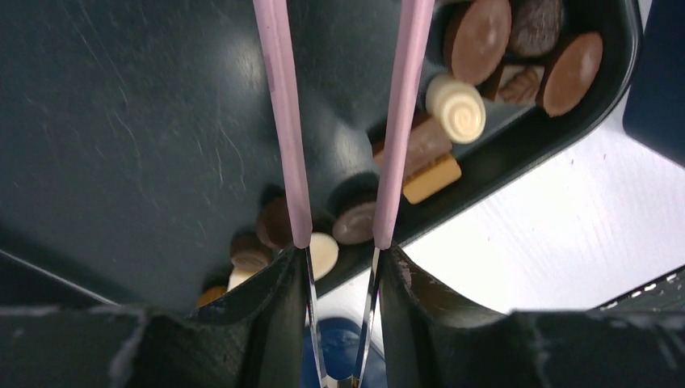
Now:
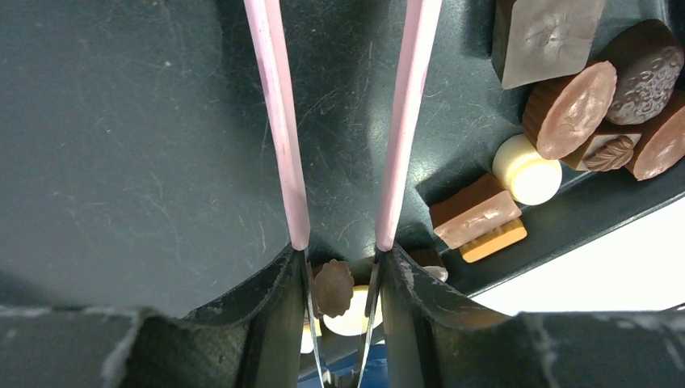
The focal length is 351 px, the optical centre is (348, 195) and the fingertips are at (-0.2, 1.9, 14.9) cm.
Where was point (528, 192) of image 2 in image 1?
[455, 125]
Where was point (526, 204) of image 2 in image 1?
[457, 142]
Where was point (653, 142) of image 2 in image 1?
[555, 76]
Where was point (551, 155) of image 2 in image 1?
[466, 77]
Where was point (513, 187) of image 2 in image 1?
[442, 118]
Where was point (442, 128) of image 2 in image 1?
[376, 61]
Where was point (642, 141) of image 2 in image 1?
[545, 74]
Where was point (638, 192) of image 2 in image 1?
[552, 131]
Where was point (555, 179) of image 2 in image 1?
[477, 112]
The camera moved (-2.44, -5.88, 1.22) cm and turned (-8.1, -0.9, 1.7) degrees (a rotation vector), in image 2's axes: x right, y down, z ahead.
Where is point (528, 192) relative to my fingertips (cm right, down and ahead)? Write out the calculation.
In image 1: (455, 125)
Lens distortion: small
With the camera's turn undone = (455, 125) rotated by (8.1, 0.9, -1.7) degrees = (463, 68)
Parallax in y = 68 − 192 = -124 px
Pixels from centre = 68 − 195 = -127 px
Depth = (focal length × move down − pixels from centre × move ahead) / parallax = (351 × (-5.88) − (-127) × 1.22) / (-124) = (-2063.88 − (-154.94)) / (-124) = -1908.94 / (-124) = 15.4 cm
Right of the camera ≈ 8.1 cm
Down from the camera ≈ -0.1 cm
Offset = (right, down, depth) − fingertips = (8.1, -0.1, 15.4) − (-0.2, 1.9, 14.9) = (8.3, -2.0, 0.5) cm
Between the fingers? no
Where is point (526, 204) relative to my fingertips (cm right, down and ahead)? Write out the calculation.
In image 1: (457, 142)
Lens distortion: small
With the camera's turn undone = (457, 142) rotated by (8.1, 0.9, -1.7) degrees = (464, 86)
Parallax in y = 86 − 204 = -118 px
Pixels from centre = 86 − 195 = -109 px
Depth = (focal length × move down − pixels from centre × move ahead) / parallax = (351 × (-5.88) − (-109) × 1.22) / (-118) = (-2063.88 − (-132.98)) / (-118) = -1930.9 / (-118) = 16.4 cm
Right of the camera = (x − centre x) × depth / focal length = (526 − 348) × 16.4 / 351 = 8.3 cm
Down from the camera = (y − centre y) × depth / focal length = (204 − 195) × 16.4 / 351 = 0.4 cm
Offset = (right, down, depth) − fingertips = (8.3, 0.4, 16.4) − (-0.2, 1.9, 14.9) = (8.5, -1.5, 1.5) cm
Between the fingers? no
